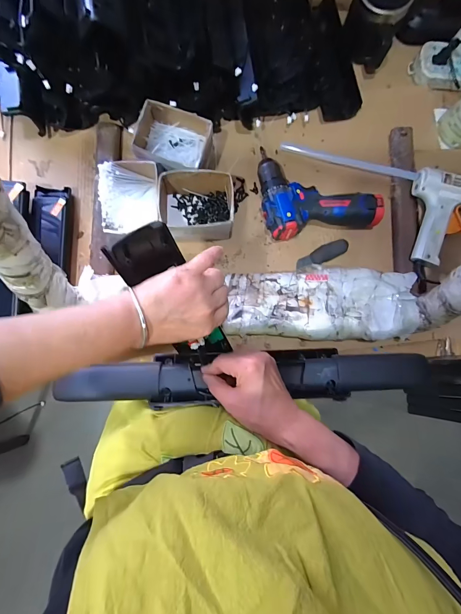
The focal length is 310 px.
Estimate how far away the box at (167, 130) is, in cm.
53.9
